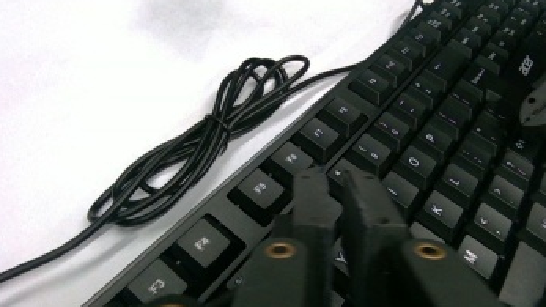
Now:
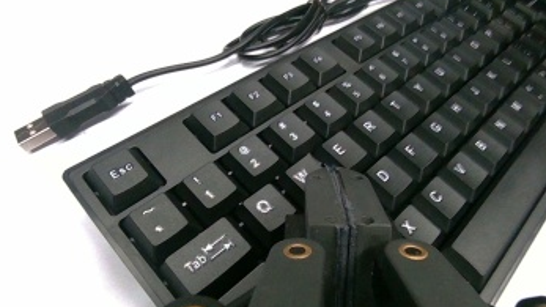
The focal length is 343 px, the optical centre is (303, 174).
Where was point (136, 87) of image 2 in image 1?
out of view
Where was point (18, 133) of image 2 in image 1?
out of view
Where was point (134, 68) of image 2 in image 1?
out of view
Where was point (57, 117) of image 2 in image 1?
out of view
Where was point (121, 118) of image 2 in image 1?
out of view
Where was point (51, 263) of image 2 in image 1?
out of view
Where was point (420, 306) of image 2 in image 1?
on the gripper
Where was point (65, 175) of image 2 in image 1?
out of view
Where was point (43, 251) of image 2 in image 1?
out of view
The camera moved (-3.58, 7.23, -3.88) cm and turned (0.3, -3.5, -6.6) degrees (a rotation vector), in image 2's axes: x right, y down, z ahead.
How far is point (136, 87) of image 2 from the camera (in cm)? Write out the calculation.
Same point in image 1: out of view, so can't triangulate
Depth: about 15.9 cm
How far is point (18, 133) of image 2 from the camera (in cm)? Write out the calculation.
Same point in image 1: out of view, so can't triangulate
Depth: about 13.3 cm
